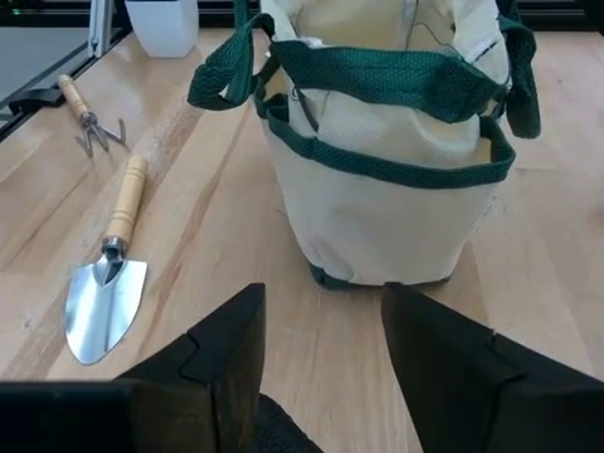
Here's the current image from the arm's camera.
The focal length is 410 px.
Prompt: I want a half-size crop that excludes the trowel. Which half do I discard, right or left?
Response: left

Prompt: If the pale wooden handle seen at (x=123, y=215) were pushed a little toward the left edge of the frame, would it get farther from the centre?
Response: yes

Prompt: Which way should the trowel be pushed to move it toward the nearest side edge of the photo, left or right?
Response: left

